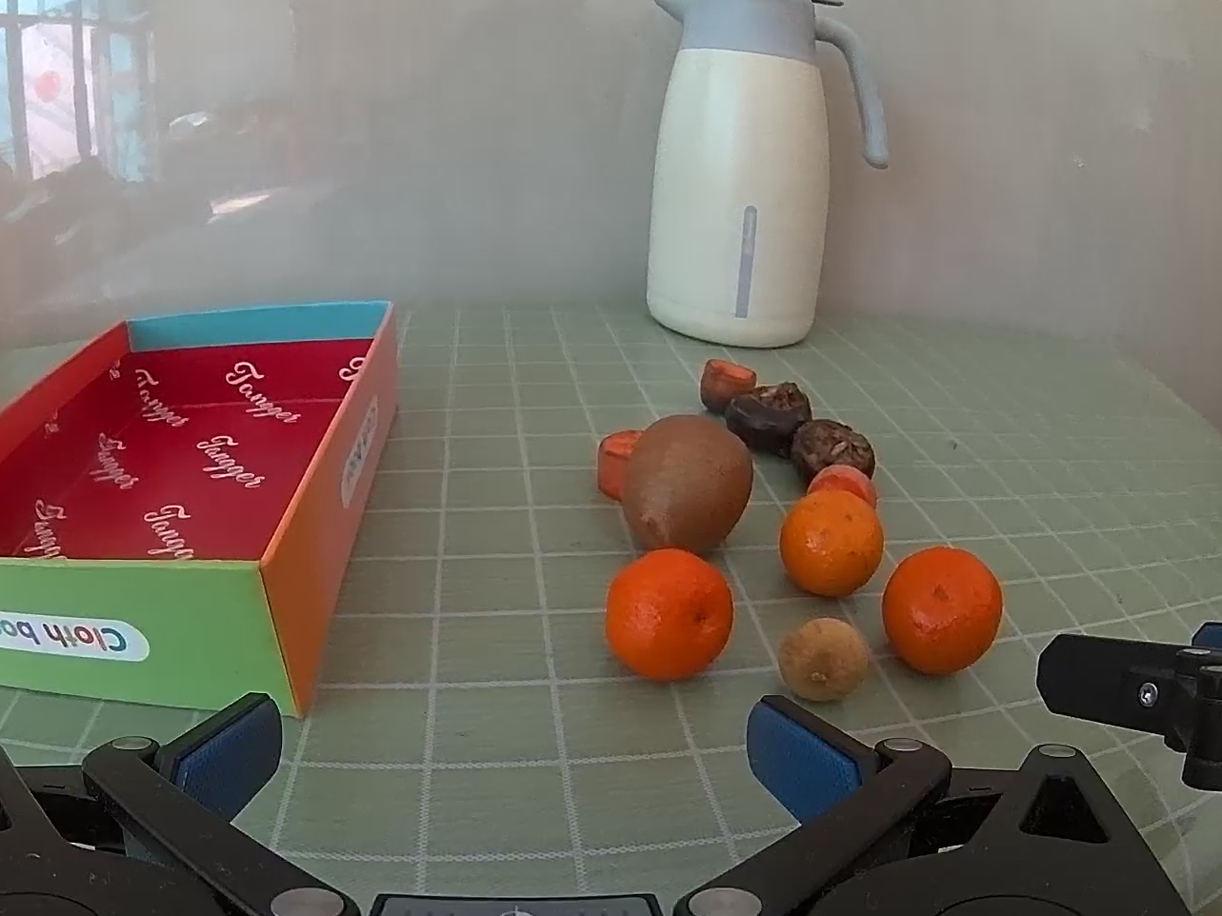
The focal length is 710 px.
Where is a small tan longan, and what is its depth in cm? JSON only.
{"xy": [823, 658], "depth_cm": 19.1}
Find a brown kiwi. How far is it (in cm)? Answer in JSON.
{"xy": [687, 484], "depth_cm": 24.1}
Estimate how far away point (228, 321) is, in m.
0.358
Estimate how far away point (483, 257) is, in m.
0.550
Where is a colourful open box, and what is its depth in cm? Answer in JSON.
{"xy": [137, 482], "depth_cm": 30.7}
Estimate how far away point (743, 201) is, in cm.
40.8
